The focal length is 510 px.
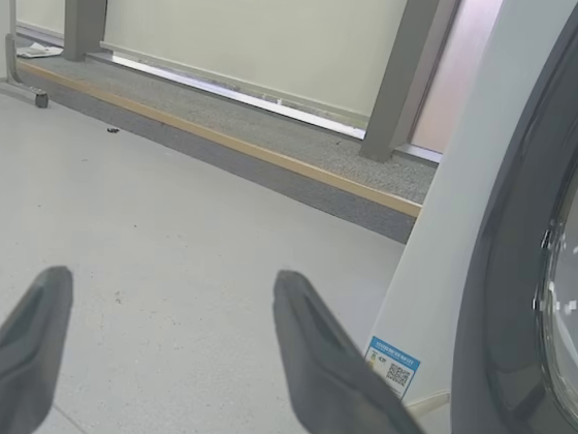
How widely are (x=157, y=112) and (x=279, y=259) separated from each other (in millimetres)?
675

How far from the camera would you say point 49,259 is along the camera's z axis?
863 millimetres

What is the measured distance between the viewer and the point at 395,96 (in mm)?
1343

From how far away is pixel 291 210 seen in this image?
1.305m

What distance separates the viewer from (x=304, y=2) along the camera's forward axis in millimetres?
1467

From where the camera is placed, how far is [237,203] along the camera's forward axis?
127.0 cm

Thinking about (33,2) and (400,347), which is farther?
(33,2)

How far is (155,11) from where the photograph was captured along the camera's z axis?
5.618ft

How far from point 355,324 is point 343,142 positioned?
70.1cm

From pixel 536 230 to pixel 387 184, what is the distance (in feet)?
2.484

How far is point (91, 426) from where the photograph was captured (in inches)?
23.19

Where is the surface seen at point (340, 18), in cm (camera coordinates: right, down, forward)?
(13.4, -54.3, 144.1)

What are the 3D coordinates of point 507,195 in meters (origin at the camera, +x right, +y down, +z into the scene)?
(0.203, -0.020, 0.527)

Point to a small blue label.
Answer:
[393,368]

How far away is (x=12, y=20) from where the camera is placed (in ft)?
4.958

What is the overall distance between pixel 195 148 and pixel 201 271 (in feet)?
1.951

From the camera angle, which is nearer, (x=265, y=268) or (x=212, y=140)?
(x=265, y=268)

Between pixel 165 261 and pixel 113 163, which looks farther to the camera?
pixel 113 163
